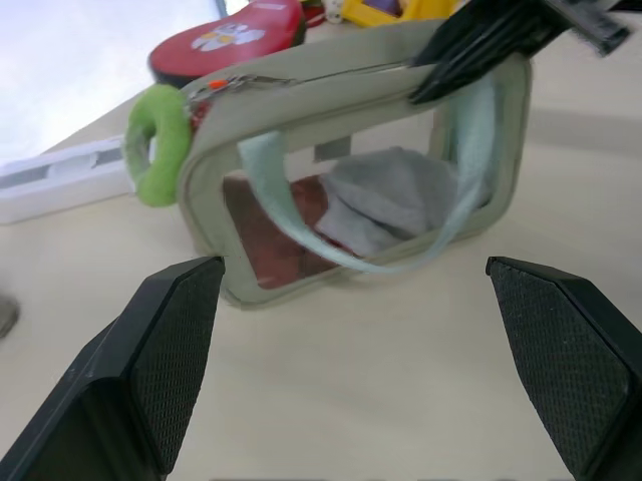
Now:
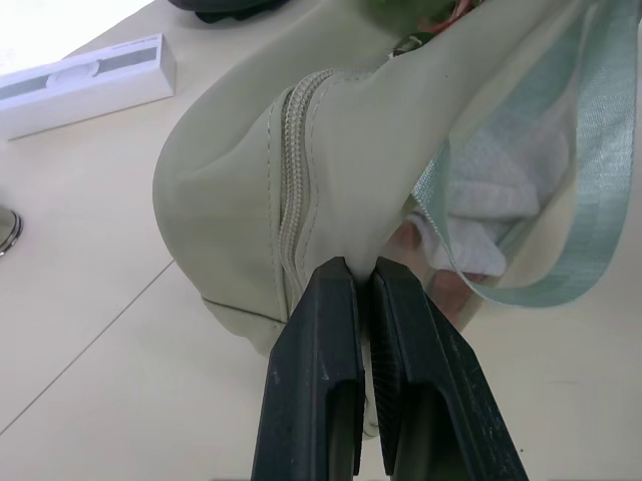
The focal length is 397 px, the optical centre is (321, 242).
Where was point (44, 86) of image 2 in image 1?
[45, 176]
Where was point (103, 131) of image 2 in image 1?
[99, 217]
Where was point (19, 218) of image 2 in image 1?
[18, 303]
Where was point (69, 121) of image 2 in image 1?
[67, 207]
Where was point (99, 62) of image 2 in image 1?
[98, 154]
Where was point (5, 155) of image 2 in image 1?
[5, 239]
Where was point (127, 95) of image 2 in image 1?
[122, 184]
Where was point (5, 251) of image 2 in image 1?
[3, 336]
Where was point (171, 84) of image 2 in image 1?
hidden
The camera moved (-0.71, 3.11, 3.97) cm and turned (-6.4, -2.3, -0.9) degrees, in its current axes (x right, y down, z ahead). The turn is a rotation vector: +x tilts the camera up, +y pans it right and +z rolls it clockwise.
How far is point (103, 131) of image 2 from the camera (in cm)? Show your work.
Match in image 1: (99, 217)
Lens distortion: small
Without the rotation = (99, 217) rotated by (6.4, 2.3, 0.9) degrees = (117, 170)
Parallax in y = 170 - 131 = 39 px
Pixels from centre = 170 - 242 = -72 px
Depth = (focal length · move down - pixels from centre · move ahead) / parallax = (397 · 3.11 - (-72) · 3.97) / 39 = (1234.67 - (-285.84)) / 39 = 1520.51 / 39 = 39.0 cm
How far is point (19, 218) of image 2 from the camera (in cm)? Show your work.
Match in image 1: (18, 303)
Lens distortion: too large to triangulate
Depth by eye ≈ 32.6 cm
